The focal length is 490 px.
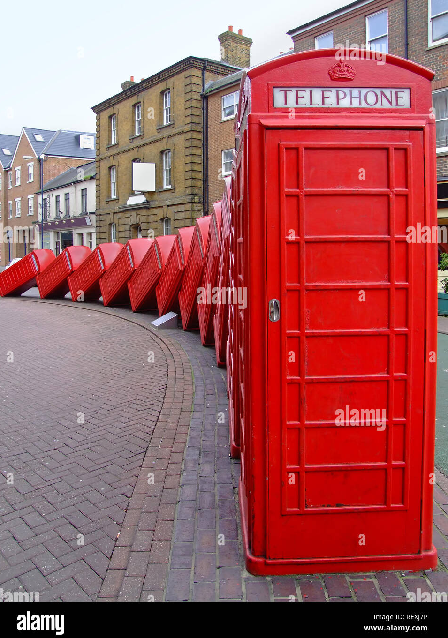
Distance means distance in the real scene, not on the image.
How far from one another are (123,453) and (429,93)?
12.6ft

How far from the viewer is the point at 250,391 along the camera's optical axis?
9.29 ft

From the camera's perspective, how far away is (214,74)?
27.7m

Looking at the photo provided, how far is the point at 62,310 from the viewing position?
16.1 m

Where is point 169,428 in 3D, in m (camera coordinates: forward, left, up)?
(5.28, 0.59, -1.19)

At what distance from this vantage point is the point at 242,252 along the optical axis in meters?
3.20

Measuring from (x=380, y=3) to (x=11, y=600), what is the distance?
22.4m

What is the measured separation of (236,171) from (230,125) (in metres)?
23.9

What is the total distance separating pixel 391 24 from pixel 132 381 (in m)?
18.4

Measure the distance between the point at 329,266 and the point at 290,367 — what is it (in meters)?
0.62

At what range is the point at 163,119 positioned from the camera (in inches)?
1168

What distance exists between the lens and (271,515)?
111 inches

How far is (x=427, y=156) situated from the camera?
2776 mm

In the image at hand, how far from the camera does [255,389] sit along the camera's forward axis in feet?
9.17

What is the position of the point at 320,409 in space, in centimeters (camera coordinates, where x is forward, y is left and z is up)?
(284, -56, -52)

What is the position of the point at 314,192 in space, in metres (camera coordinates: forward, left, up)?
(2.73, -0.50, 0.71)

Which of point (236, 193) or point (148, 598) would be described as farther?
point (236, 193)

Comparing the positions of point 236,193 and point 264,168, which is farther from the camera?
point 236,193

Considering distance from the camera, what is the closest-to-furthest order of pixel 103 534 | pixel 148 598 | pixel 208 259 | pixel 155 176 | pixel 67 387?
pixel 148 598 → pixel 103 534 → pixel 67 387 → pixel 208 259 → pixel 155 176

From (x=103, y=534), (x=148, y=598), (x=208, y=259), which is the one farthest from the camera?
(x=208, y=259)

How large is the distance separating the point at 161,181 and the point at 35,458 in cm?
2713

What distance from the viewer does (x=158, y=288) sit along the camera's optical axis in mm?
13023

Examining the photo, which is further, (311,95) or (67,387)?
(67,387)
